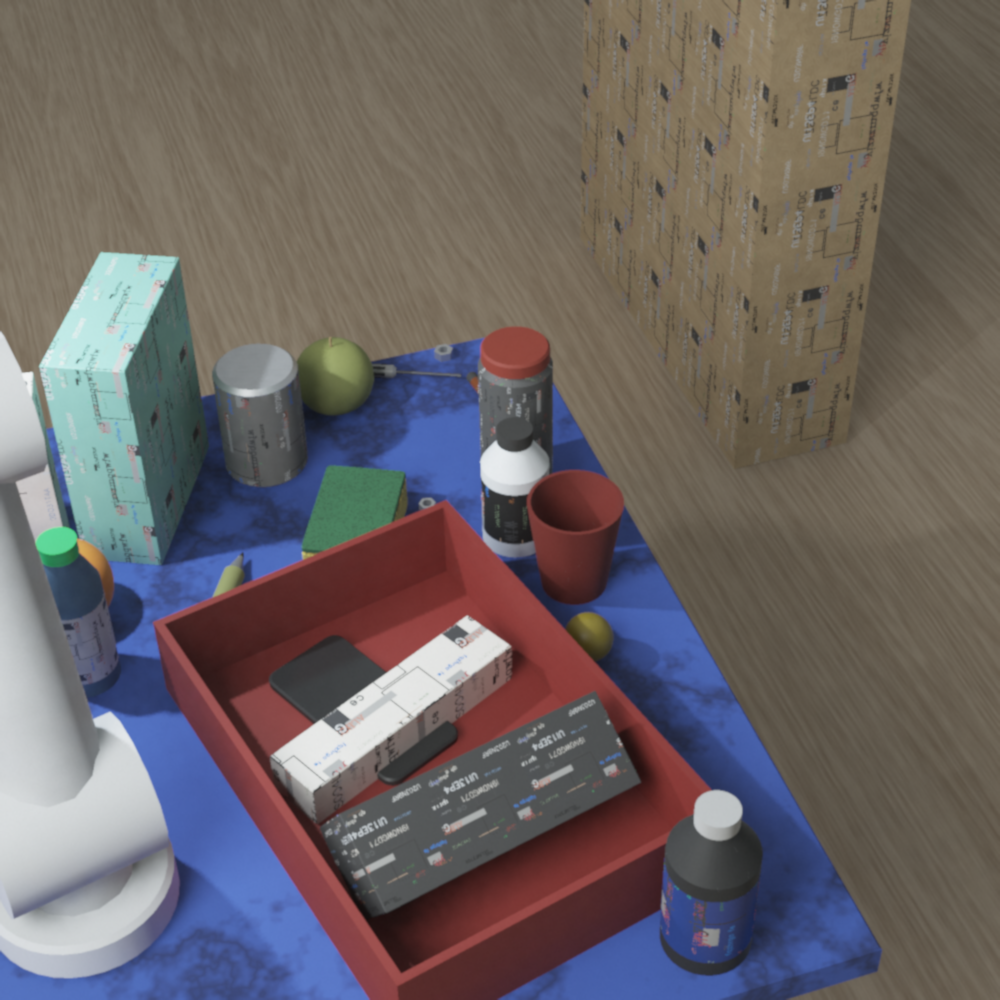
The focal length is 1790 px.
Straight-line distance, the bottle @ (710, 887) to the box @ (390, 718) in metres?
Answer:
Around 0.30m.
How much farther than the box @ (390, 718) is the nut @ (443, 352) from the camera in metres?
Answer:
Around 0.41m.
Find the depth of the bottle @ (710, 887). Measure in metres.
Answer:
Around 1.15m.
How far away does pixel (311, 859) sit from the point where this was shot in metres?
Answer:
Around 1.20m.
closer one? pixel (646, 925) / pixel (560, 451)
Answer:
Pixel (646, 925).
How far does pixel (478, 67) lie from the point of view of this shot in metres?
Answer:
Around 3.77m.
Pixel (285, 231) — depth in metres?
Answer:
Around 3.31m.
